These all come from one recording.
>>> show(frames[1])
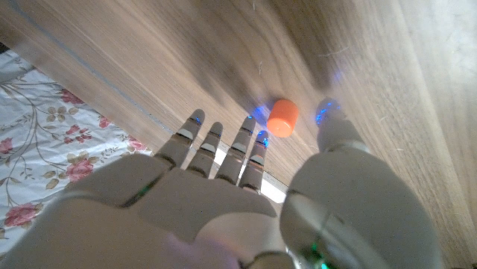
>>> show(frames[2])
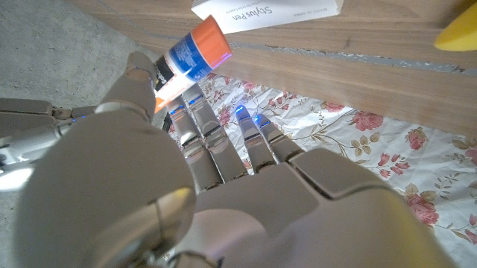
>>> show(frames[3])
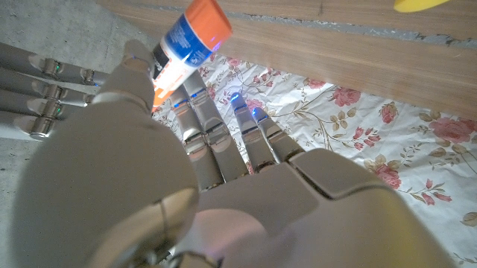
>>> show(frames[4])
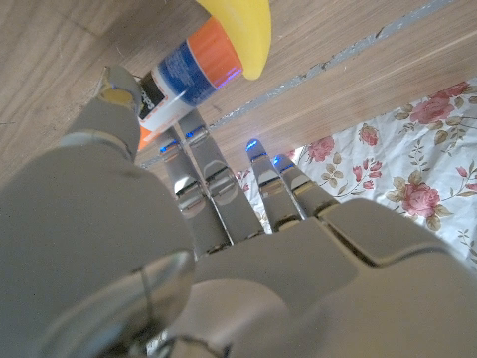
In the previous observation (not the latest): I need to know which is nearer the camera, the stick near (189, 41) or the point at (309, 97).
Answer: It looks like the stick near (189, 41) is nearer.
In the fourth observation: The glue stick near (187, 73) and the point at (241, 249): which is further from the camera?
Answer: The glue stick near (187, 73), I'd say.
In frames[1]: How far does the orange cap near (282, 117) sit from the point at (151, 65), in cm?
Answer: They're about 18 cm apart.
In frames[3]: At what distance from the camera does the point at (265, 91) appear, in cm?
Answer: About 55 cm.
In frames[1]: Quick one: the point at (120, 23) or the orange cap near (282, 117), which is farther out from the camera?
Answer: The point at (120, 23) is the farther one.
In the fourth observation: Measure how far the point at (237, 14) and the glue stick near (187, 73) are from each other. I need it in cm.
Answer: Looks like 6 cm.
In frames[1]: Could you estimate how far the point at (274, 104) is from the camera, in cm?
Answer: Somewhere near 17 cm.
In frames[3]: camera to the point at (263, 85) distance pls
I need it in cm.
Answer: Roughly 55 cm from the viewpoint.
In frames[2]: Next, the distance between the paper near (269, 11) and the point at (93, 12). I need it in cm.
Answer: It comes to 61 cm.
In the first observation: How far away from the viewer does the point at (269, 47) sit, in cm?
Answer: About 13 cm from the camera.
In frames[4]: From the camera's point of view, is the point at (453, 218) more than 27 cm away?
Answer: Yes.
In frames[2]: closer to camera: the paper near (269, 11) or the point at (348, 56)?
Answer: The paper near (269, 11) is in front.
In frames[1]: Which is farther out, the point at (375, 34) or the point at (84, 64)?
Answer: The point at (84, 64), it's more distant.
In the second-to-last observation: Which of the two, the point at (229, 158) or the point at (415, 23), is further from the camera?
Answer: The point at (415, 23) is farther.
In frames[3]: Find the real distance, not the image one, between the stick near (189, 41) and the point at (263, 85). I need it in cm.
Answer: Straight line: 48 cm.
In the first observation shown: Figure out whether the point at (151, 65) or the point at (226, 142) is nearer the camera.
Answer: the point at (151, 65)
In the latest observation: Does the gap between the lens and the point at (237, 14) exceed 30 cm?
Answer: No.
